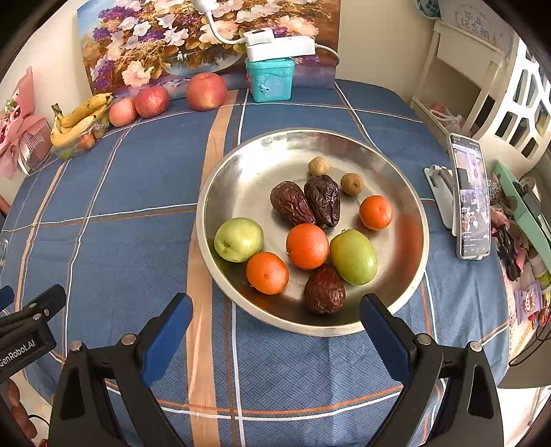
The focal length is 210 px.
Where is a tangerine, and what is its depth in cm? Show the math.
Pixel: (307, 239)
Edges: (307, 223), (307, 269)
Span in the image = 269 - 223 = 46 px
Actual span ≈ 3.8 cm
Distance from the camera = focal length · actual span / span in the image = 210 · 3.8 / 46 = 17.3 cm
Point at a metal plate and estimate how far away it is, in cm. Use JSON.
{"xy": [238, 186], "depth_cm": 22.4}
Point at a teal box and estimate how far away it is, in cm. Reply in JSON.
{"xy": [270, 76], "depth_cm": 28.1}
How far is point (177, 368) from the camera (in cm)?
14.5
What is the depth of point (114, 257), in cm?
19.4
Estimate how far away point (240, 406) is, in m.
0.13
